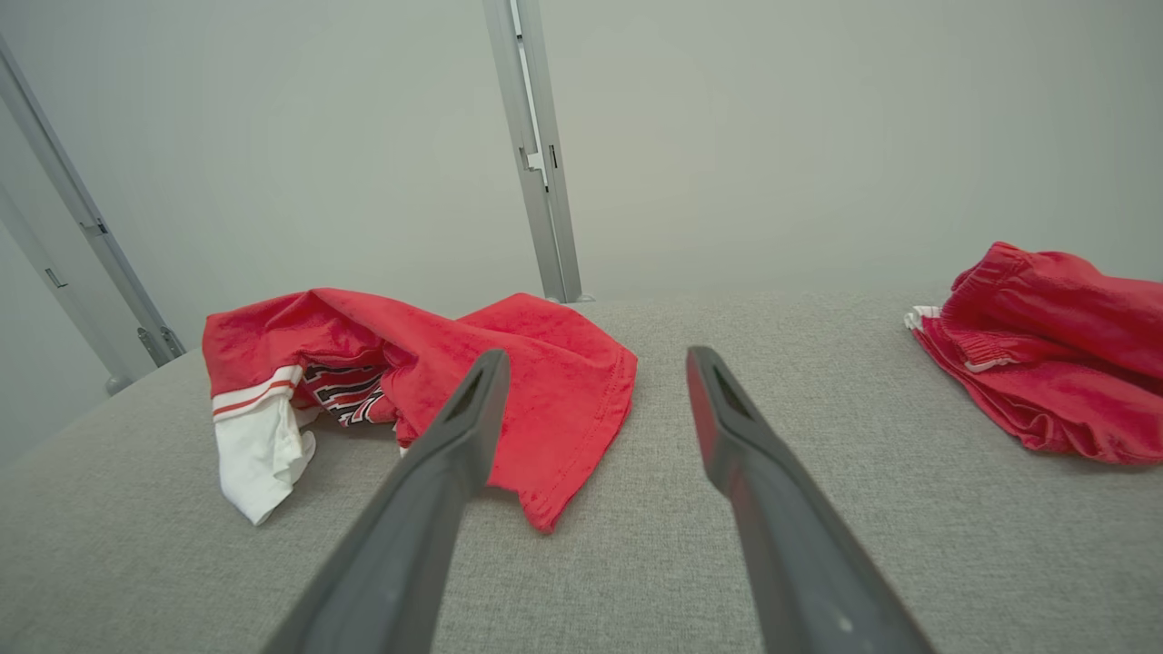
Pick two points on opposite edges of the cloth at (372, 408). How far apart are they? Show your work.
Physical size: about 27.8 cm
Edges: (212, 404), (626, 415)
Size in the image = sqrt((626 - 212)^2 + (415 - 404)^2) = 414 px
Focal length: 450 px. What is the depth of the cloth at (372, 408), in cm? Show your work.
Depth = focal length * physical size / size in the image = 450 * 27.8 / 414 = 30.2 cm
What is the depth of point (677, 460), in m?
0.261
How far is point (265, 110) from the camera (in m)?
0.755
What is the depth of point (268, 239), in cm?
87.9
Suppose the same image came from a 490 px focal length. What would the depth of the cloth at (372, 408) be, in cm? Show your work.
Depth = focal length * physical size / size in the image = 490 * 27.8 / 414 = 32.9 cm
